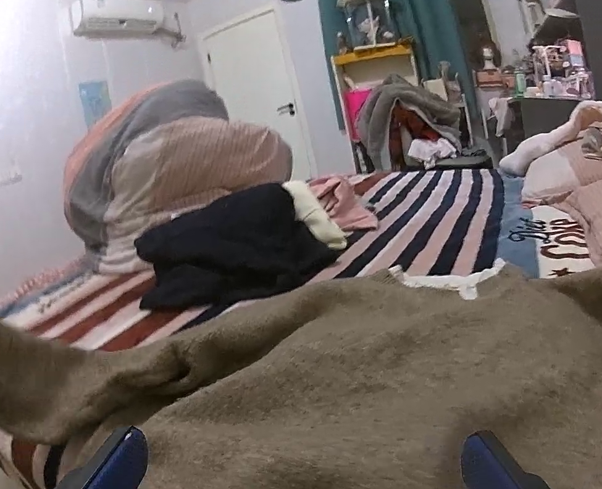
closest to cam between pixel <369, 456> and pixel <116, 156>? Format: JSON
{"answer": "pixel <369, 456>"}
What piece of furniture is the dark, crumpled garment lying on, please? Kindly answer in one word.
Bed
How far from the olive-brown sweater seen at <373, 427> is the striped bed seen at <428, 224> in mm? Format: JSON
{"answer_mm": 597}
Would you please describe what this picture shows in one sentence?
A bedroom is seen from just above a bed with striped bedding, with a brown garment spread out in front, a dark garment and a bundled quilt behind it, and a door and a cluttered desk in the background.
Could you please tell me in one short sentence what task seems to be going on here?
A gripper seems to be handling or folding clothes on a bed.
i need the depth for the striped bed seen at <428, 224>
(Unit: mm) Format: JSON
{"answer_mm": 753}
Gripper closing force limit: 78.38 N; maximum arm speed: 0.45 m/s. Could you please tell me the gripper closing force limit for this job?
78.38 N
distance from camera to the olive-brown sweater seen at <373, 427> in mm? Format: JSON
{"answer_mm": 220}
